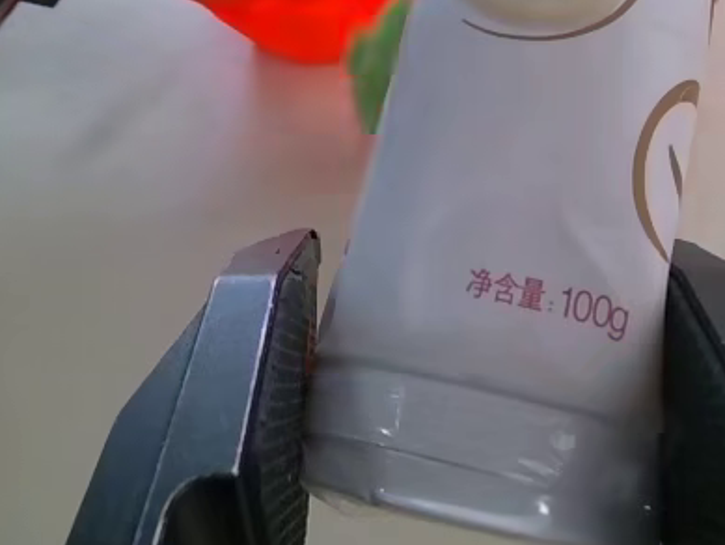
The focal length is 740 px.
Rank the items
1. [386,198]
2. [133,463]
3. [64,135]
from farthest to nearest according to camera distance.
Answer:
[64,135]
[386,198]
[133,463]

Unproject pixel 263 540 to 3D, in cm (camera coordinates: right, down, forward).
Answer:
(-0.9, 2.3, 6.7)

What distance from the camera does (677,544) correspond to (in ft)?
0.244

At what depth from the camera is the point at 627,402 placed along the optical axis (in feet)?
0.245

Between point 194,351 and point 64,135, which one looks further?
point 64,135

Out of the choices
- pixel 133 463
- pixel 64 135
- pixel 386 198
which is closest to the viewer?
pixel 133 463

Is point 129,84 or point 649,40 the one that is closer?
point 649,40

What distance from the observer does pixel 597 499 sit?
7.2 centimetres

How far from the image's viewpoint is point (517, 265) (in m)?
0.077

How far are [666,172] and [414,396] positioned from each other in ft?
0.126

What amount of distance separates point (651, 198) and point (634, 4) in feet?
0.080

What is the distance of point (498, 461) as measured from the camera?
0.237ft

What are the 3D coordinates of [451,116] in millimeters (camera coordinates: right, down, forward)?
(11, -18, 85)

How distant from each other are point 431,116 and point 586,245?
0.079ft

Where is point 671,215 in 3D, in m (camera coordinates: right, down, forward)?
(0.035, -0.006, 0.082)

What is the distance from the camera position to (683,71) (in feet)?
0.281

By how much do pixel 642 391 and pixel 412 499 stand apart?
2.6 centimetres

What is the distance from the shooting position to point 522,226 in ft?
0.256

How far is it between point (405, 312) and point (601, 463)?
24 millimetres

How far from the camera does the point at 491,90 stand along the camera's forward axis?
8.4cm

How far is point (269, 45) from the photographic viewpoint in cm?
27.3

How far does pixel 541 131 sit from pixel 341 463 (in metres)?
0.042

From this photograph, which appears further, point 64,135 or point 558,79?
point 64,135
